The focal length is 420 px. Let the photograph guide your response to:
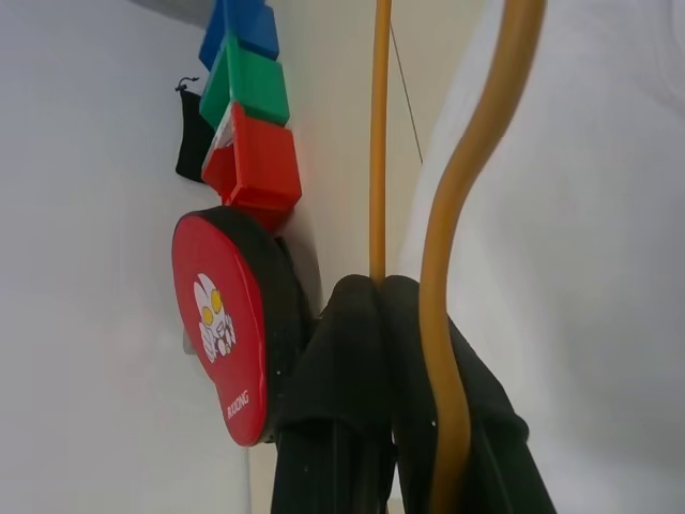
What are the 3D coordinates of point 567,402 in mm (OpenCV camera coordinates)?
(105, 67, 194)

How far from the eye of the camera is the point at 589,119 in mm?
194

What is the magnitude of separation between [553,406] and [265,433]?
0.255 m

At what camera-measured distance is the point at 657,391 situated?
0.534 ft

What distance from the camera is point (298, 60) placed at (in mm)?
512

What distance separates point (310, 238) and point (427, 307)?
1.265 ft

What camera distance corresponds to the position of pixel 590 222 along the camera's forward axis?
0.627 ft

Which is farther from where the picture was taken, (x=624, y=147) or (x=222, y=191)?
(x=222, y=191)

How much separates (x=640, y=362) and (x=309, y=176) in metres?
0.353

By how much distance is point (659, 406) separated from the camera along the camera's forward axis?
162mm

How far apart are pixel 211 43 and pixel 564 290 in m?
0.627

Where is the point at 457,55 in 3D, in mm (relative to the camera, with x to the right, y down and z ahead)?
(78, -138, 282)

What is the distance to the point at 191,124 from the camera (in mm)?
633

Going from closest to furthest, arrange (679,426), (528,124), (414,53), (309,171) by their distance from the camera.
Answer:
(679,426)
(528,124)
(414,53)
(309,171)

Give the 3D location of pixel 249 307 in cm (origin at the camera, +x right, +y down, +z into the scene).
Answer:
(-7.7, 4.1, 35.3)

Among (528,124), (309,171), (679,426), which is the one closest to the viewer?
(679,426)

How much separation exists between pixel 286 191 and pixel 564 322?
1.063 feet

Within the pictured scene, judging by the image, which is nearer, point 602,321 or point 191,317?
point 602,321

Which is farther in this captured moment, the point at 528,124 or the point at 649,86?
the point at 528,124

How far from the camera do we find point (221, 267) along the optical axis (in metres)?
0.377

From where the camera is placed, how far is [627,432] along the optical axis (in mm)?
172

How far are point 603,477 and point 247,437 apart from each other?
0.292 meters

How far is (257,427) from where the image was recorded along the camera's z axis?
0.367m
